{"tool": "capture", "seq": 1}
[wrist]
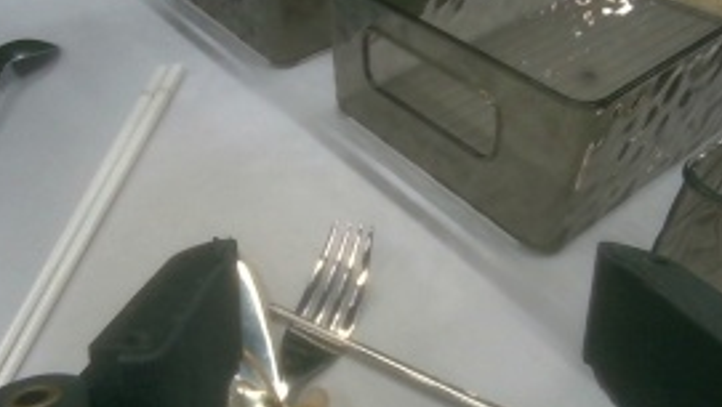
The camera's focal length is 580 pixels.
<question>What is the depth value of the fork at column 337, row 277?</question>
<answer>0.237 meters.</answer>
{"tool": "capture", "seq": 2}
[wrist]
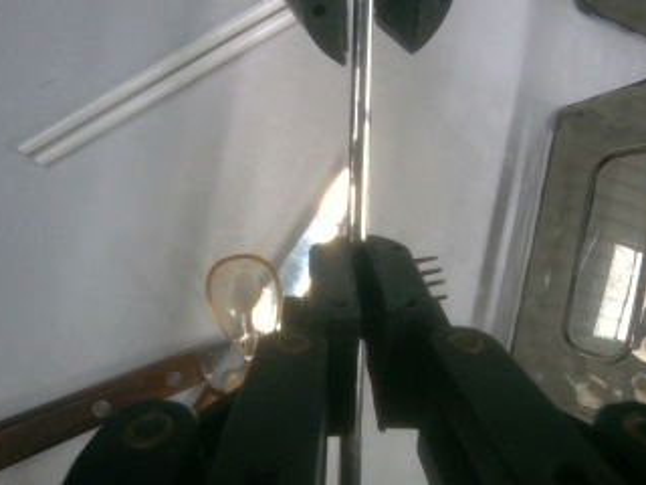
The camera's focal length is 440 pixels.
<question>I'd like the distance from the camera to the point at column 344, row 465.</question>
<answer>0.096 meters.</answer>
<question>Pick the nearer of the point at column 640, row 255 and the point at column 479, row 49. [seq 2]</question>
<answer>The point at column 640, row 255.</answer>
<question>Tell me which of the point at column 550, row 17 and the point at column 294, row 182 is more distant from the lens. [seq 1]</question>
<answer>The point at column 550, row 17.</answer>
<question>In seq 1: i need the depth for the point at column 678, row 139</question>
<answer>0.262 meters.</answer>
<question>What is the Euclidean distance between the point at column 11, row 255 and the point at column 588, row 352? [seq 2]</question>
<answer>0.223 meters.</answer>
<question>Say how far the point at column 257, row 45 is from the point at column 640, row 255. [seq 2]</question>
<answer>0.169 meters.</answer>
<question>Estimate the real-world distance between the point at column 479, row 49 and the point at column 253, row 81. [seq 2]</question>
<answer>0.111 meters.</answer>
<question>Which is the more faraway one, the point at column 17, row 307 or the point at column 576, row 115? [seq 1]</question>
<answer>The point at column 17, row 307.</answer>
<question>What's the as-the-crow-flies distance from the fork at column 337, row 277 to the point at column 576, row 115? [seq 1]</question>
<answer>0.110 meters.</answer>
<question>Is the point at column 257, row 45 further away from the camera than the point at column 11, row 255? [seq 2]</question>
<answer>Yes.</answer>
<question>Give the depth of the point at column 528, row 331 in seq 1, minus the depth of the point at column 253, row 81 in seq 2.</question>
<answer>0.038 meters.</answer>
